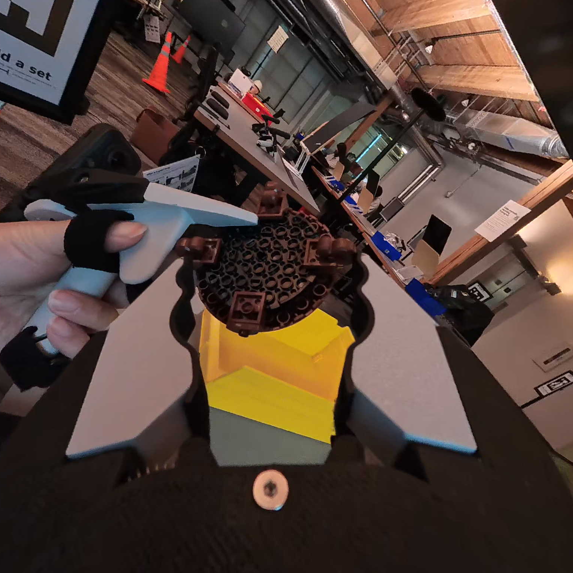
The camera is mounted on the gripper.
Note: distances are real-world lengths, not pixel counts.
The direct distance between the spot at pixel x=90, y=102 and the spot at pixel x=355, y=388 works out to 3.30 m.
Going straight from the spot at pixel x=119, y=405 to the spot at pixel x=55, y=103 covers 0.60 m.
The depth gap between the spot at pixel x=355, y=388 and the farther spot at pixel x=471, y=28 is 4.20 m.
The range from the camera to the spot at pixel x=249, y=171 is 1.45 m.
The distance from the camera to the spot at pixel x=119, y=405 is 0.07 m.
